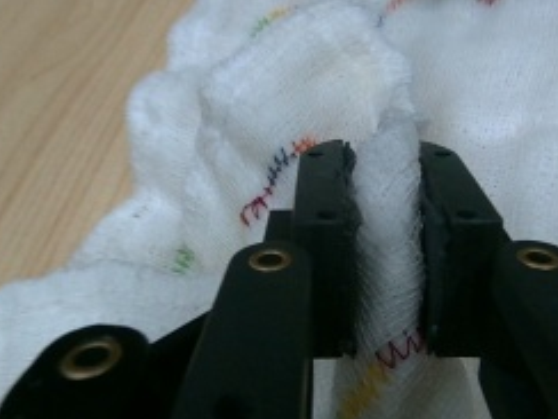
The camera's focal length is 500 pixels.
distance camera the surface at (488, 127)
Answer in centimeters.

about 11.6 centimeters

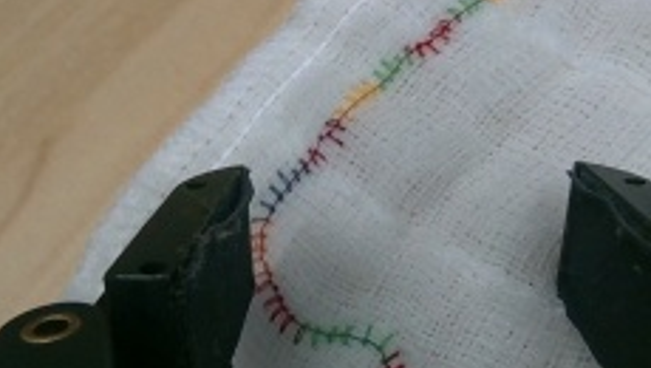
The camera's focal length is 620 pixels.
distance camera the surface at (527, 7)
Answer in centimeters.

about 12.9 centimeters

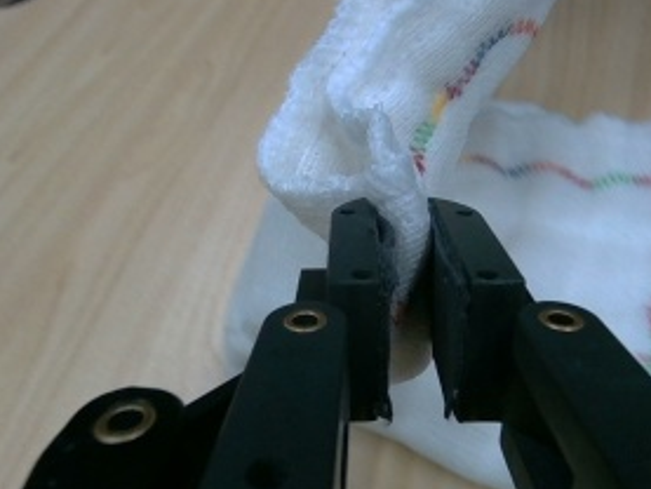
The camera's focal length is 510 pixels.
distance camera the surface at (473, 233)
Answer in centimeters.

about 9.1 centimeters

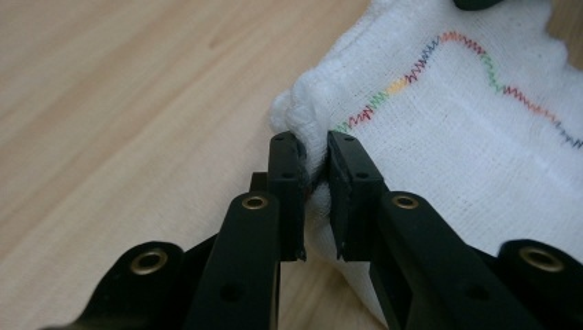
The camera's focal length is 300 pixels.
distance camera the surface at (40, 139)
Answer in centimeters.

about 13.8 centimeters

